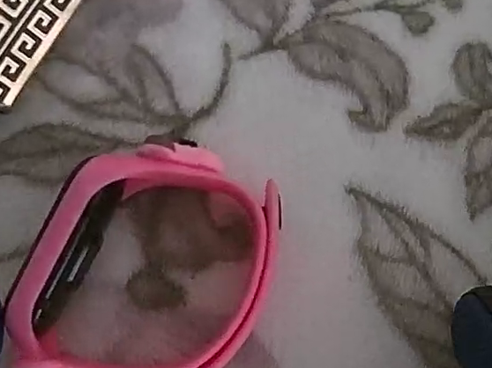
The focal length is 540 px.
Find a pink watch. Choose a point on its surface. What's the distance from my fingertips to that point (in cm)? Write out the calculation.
Where the fingertips would meet: at (227, 278), depth ≈ 12.9 cm
Pink watch: at (69, 241), depth ≈ 11.4 cm
Forward = object depth - fingertip depth = 11.4 - 12.9 = -1.5 cm
Right of the fingertips ≈ -3.5 cm
Down from the fingertips ≈ -1.2 cm
Straight-line distance = √(forward² + right² + down²) = √((-1.5)² + (-3.5)² + (-1.2)²) = 4.0 cm
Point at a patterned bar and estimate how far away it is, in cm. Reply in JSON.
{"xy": [10, 39], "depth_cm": 12.8}
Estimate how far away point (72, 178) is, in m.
0.130
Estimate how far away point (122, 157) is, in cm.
12.0
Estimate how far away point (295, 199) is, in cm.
12.7
